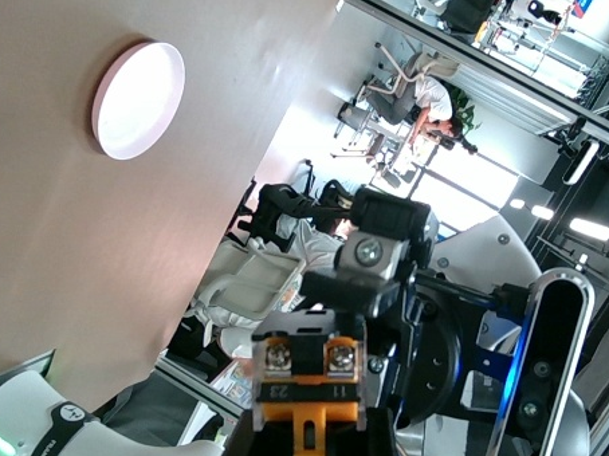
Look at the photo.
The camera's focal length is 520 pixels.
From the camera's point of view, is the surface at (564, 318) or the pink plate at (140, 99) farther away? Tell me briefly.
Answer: The pink plate at (140, 99) is farther.
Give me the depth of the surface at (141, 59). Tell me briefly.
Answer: It's about 28.5 in away.
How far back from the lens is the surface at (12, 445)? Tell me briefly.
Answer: Its depth is about 30.8 in.
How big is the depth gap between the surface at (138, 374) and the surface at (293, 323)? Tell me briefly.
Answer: 49.4 in farther.
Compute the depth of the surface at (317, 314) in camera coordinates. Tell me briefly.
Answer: It's roughly 6.2 in from the lens.
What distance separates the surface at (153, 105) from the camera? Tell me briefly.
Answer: Roughly 31.6 in from the viewpoint.
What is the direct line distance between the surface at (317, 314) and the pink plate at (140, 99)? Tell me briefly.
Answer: They're about 27.2 in apart.
